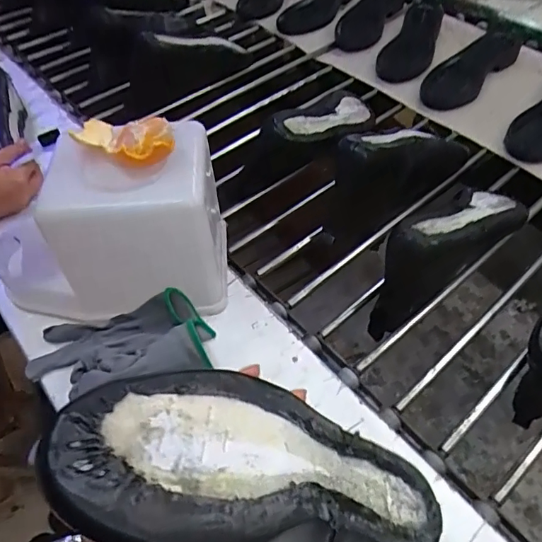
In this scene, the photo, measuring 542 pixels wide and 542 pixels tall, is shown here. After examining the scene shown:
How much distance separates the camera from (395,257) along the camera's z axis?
0.52m

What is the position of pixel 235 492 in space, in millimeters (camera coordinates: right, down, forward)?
(-16, 101, 220)

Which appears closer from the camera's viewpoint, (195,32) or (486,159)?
(486,159)

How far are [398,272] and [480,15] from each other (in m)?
0.84

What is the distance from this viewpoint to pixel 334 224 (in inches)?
25.51

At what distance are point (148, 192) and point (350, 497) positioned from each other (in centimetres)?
28.8

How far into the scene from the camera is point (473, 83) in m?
0.89

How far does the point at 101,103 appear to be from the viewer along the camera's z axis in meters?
0.91

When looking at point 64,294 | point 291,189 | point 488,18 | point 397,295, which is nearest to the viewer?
point 64,294

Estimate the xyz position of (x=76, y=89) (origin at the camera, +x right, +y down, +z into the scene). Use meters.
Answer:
(-0.383, -0.357, 0.950)

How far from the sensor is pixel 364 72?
0.93 meters

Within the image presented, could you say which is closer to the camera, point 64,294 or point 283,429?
point 283,429

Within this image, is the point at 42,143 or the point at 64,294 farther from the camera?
the point at 42,143

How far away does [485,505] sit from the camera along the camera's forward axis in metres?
0.44

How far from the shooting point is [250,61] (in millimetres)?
993

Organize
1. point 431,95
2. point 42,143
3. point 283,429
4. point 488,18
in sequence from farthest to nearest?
point 488,18 > point 431,95 > point 42,143 > point 283,429

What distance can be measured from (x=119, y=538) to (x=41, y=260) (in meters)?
0.39

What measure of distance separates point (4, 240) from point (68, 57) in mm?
649

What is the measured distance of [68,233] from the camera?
443 millimetres

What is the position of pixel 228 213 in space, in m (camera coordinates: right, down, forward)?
(-0.061, -0.082, 0.683)

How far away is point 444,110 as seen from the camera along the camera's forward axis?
0.87 meters

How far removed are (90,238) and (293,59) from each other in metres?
0.73

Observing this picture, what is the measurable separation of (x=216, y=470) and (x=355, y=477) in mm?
100
